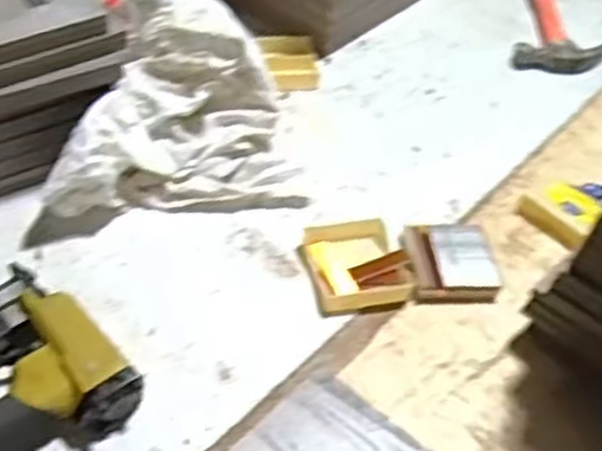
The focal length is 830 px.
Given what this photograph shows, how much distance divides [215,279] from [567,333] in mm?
255

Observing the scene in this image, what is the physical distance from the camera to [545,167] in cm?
78.9

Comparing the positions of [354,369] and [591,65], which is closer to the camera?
[354,369]

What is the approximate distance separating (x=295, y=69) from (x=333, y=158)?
12.2 cm

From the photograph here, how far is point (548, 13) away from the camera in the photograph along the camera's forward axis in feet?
3.05

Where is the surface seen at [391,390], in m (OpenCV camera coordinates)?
(0.063, 0.117, 0.611)

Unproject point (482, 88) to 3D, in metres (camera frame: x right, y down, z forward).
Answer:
(0.179, -0.137, 0.857)

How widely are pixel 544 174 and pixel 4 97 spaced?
47.4cm

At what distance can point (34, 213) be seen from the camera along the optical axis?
0.67 m

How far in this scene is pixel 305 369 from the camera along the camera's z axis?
0.61 m

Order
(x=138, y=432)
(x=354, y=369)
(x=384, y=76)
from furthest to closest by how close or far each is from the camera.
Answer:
(x=384, y=76)
(x=354, y=369)
(x=138, y=432)

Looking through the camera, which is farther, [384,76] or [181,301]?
[384,76]

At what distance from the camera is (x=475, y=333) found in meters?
0.65

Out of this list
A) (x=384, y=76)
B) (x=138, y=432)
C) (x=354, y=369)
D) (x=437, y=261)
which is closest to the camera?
(x=138, y=432)

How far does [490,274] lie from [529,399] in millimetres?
104

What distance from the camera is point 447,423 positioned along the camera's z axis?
0.60 meters

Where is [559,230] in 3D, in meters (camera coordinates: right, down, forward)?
(0.214, 0.004, 0.733)

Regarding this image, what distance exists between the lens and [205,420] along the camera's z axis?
57.2cm

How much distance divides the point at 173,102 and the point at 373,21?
27.5 centimetres

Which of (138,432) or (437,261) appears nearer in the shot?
(138,432)

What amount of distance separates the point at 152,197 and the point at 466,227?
26.2 cm

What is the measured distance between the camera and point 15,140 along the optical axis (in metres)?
0.67

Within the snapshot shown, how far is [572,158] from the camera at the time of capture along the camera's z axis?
2.603ft
